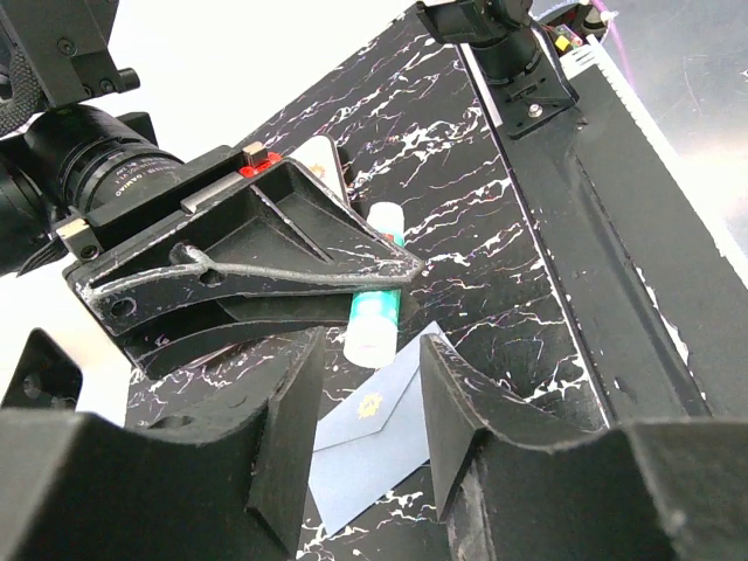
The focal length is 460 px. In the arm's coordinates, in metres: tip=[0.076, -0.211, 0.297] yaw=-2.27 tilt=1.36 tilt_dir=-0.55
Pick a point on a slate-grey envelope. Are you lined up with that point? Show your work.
Slate-grey envelope: at (362, 456)
Where the gripper would land, going straight down: (574, 439)
Offset right in the image: about -0.209 m
Offset up in the image: about -0.003 m
Image right, in the arm's axes = (cos(yaw), sin(yaw)) = (cos(-2.27), sin(-2.27)) = (-0.644, -0.765)
Image up, in the arm's axes = (-sin(yaw), cos(yaw)) = (0.765, -0.644)
Move = offset right * image right + offset up * image up = -0.209 * (-0.644, -0.765) + (-0.003) * (0.765, -0.644) = (0.132, 0.162) m
Target = tip + move = (0.076, -0.211) + (0.132, 0.162) = (0.208, -0.049) m
Distance to move = sqrt(0.132^2 + 0.162^2) = 0.209 m
Lined up (within 0.02 m)? 0.209 >= 0.02, so no
